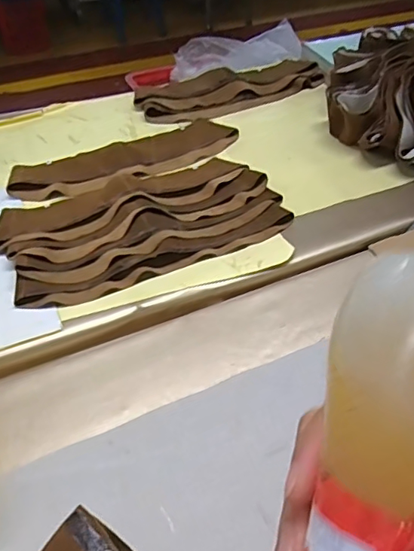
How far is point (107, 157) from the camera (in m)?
0.775
